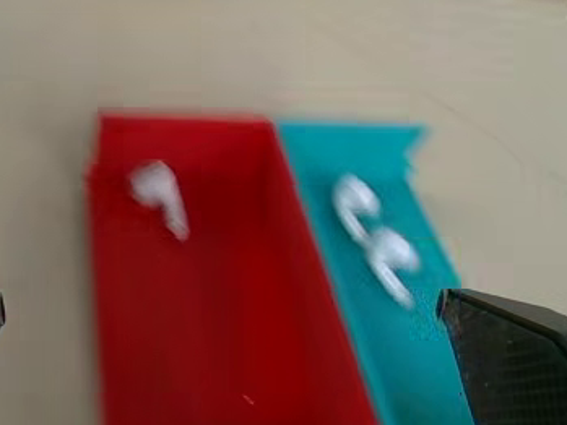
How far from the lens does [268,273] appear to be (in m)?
0.257

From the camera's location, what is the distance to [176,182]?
0.895ft

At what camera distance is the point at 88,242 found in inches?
9.79

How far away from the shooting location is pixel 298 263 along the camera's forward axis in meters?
0.240

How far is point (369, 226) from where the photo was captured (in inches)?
11.27

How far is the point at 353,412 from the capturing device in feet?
0.626

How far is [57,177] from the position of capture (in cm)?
26.7

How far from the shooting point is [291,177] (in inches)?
9.72

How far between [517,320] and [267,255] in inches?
7.11

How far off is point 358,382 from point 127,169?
135 millimetres

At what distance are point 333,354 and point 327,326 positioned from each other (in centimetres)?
1.0

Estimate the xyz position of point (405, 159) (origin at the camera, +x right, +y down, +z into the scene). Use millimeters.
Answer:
(54, -24, 306)

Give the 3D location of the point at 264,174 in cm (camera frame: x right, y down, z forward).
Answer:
(-0.9, -1.6, 27.7)

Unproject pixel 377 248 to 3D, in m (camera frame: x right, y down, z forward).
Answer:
(0.038, 0.016, 0.274)

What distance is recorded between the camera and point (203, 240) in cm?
26.1

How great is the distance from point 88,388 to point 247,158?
117 mm

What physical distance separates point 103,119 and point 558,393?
207 mm
